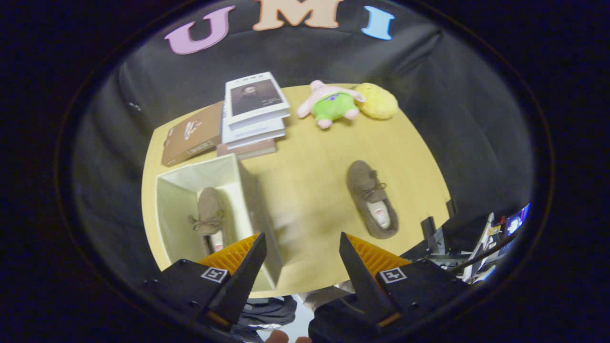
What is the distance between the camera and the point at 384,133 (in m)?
0.50

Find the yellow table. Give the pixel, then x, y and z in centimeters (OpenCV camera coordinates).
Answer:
(305, 190), at (-0.9, 3.9, 40.5)

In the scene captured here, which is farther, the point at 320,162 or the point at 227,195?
the point at 320,162

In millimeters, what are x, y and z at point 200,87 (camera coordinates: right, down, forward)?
(-550, -523, 512)

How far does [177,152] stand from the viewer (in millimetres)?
356

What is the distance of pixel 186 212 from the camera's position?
0.28m

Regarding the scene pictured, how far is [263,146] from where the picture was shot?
398 mm

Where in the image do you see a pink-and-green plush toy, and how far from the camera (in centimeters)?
[331, 105], 40.7 centimeters

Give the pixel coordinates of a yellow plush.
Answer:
(378,101)

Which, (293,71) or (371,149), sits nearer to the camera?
(371,149)

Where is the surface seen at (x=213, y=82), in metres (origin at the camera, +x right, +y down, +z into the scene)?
(-0.471, -0.540, 0.520)

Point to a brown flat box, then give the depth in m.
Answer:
(190, 136), 0.374 m

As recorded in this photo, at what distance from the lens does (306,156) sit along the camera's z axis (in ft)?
1.45

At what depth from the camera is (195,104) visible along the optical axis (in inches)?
23.32

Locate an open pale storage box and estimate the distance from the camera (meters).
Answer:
[240,183], 0.236 meters

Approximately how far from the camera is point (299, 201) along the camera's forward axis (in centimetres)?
39.4

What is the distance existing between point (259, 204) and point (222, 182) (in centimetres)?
12.1

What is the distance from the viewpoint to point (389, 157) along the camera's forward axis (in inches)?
18.19

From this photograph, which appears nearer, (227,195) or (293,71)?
(227,195)

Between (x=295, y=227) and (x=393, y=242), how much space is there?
0.926 ft

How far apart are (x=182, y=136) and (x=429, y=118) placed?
1.32 meters

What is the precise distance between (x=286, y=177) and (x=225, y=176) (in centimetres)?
15.8
